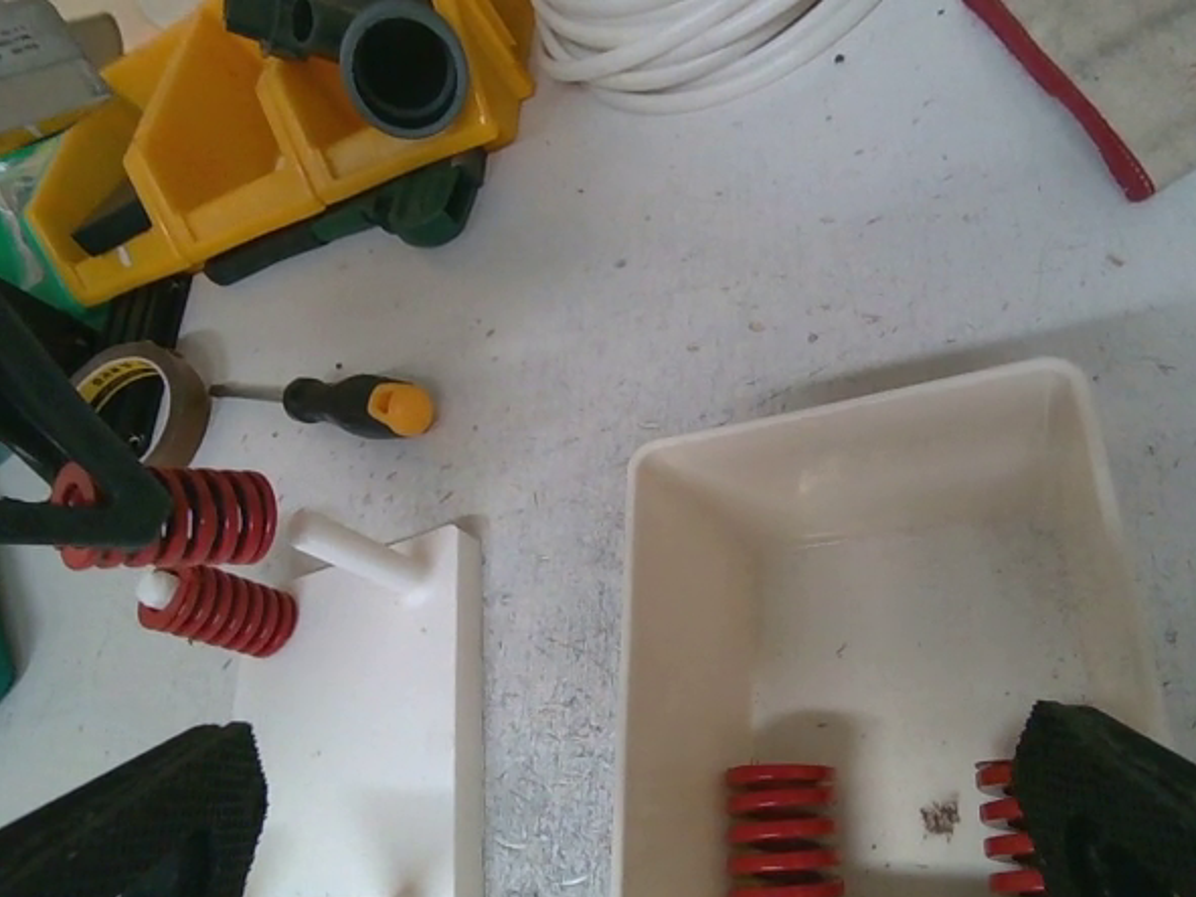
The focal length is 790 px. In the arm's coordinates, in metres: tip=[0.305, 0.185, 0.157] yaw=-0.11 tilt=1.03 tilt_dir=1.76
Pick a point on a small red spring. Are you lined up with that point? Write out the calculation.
Small red spring: pixel (782, 895)
Spot straight below the gripper: (874, 838)
Offset right in the image ≈ -0.019 m
Offset up in the image ≈ -0.014 m
Image right, in the arm's axes = (cos(yaw), sin(yaw)) = (cos(-0.11), sin(-0.11)) = (0.994, -0.110)
Image up, in the arm's axes = (-sin(yaw), cos(yaw)) = (0.110, 0.994)
Move = offset right · image right + offset up · image up = -0.019 · (0.994, -0.110) + (-0.014) · (0.110, 0.994) = (-0.020, -0.012) m
Goal = tip + move = (0.305, 0.185) + (-0.020, -0.012) = (0.285, 0.173) m
Distance to move = √((-0.020)² + (-0.012)²) = 0.023 m
Lined up (within 0.02 m)? 0.023 ≥ 0.02, so no
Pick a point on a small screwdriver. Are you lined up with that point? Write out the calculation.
Small screwdriver: pixel (373, 405)
Spot straight below the gripper: (874, 838)
Offset right in the image ≈ -0.183 m
Offset up in the image ≈ 0.176 m
Image right, in the arm's axes = (cos(yaw), sin(yaw)) = (cos(-0.11), sin(-0.11)) = (0.994, -0.110)
Image up, in the arm's axes = (-sin(yaw), cos(yaw)) = (0.110, 0.994)
Move = offset right · image right + offset up · image up = -0.183 · (0.994, -0.110) + 0.176 · (0.110, 0.994) = (-0.163, 0.195) m
Goal = tip + move = (0.305, 0.185) + (-0.163, 0.195) = (0.142, 0.380) m
Distance to move = √((-0.163)² + 0.195²) = 0.254 m
Lined up (within 0.02 m)? 0.254 ≥ 0.02, so no
